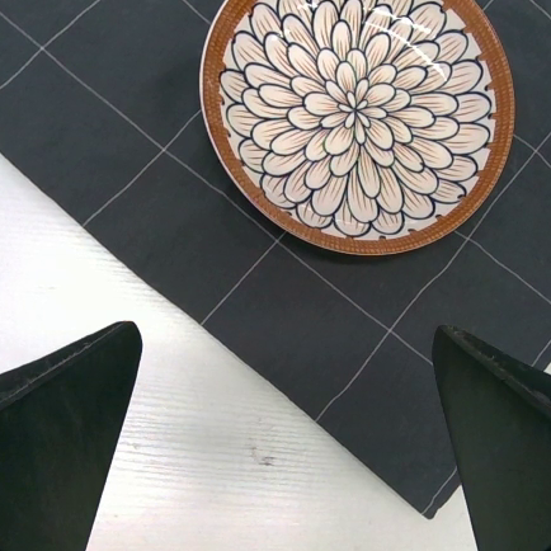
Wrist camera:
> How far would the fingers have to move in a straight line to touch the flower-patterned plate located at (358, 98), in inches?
9.5
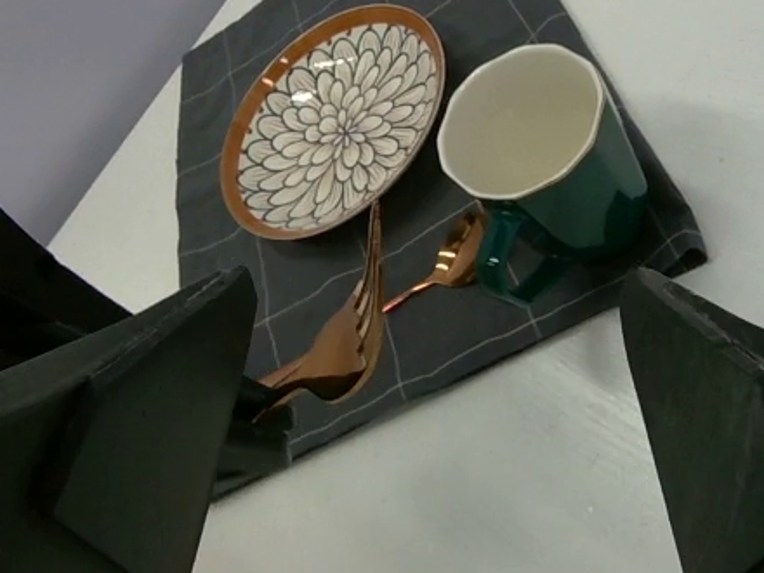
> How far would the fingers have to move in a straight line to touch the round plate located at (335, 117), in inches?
16.3
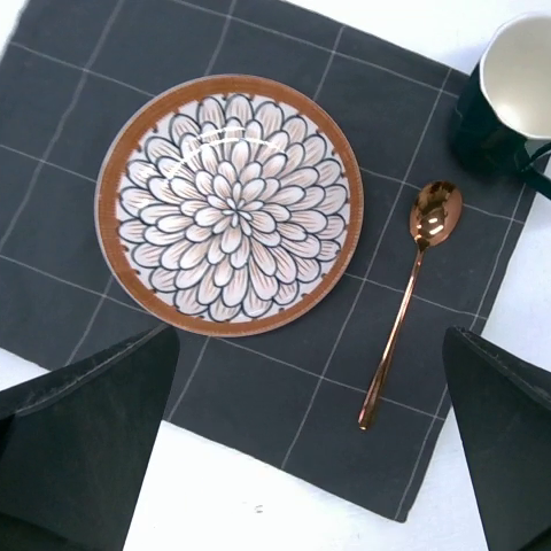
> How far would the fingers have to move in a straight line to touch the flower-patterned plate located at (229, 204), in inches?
9.7
